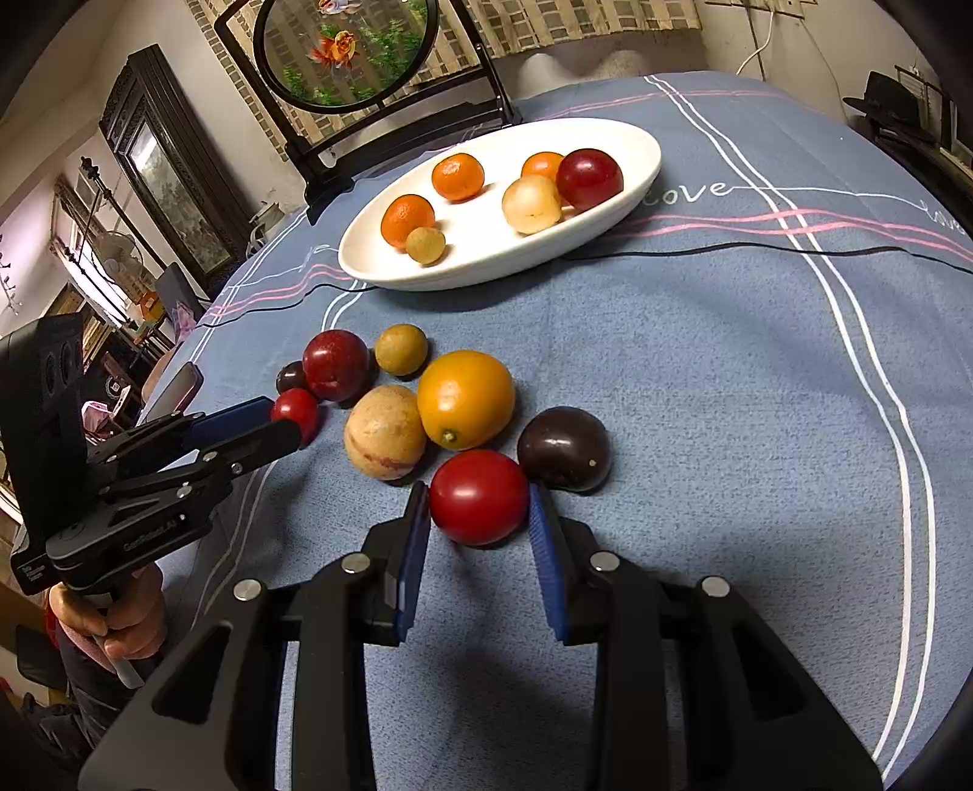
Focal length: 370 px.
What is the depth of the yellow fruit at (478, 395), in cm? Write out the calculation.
Real size ≈ 3.5 cm
Endpoints: (419, 410), (513, 387)
Size in the image = √((513 - 419)² + (410 - 387)²) = 97 px
Depth = focal length · real size / size in the image = 370 · 3.5 / 97 = 13.4 cm
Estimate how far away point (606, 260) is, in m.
0.18
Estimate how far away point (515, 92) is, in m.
0.84
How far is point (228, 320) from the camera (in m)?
0.39
